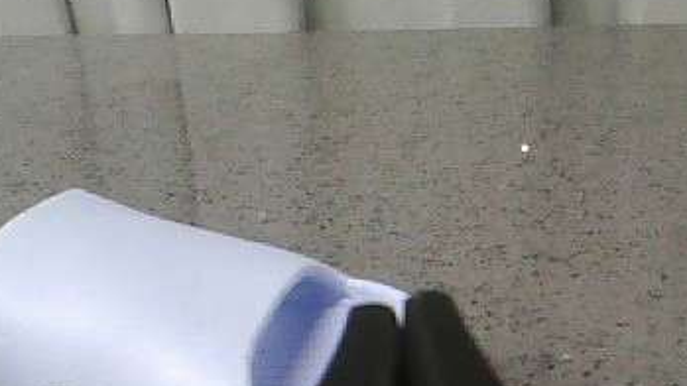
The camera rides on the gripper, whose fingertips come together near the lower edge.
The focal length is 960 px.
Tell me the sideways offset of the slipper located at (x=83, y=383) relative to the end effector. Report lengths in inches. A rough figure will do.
Left 3 in.
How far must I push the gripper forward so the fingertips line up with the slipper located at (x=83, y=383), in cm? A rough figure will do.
9 cm.
